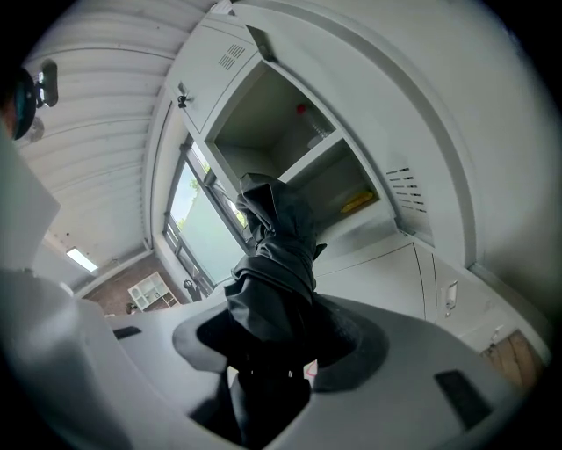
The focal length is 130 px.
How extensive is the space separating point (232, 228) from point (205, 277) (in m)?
1.725

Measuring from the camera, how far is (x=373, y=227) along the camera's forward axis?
25.8cm

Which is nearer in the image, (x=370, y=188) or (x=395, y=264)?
(x=395, y=264)

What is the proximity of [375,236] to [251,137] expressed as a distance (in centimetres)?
47.2

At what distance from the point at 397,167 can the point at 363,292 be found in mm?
253

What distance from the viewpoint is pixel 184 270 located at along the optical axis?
278.5 cm

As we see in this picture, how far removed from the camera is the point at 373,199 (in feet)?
1.326

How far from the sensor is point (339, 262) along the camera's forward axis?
248 millimetres

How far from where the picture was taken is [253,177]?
0.393 ft

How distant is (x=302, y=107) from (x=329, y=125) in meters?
0.156

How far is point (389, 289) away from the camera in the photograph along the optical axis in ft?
0.695

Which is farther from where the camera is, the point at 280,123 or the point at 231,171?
the point at 280,123

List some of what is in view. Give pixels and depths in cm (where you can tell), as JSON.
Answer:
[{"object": "umbrella", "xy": [274, 256]}, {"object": "open locker", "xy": [290, 150], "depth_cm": 54.5}]

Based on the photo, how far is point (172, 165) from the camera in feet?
4.912

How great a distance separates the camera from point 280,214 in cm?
10.8

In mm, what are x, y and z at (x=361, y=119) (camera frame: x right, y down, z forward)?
(98, -127, 119)

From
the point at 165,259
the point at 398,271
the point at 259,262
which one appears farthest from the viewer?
the point at 165,259

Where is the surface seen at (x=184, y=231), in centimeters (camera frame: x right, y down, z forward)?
(-178.0, 12.8, 217.2)
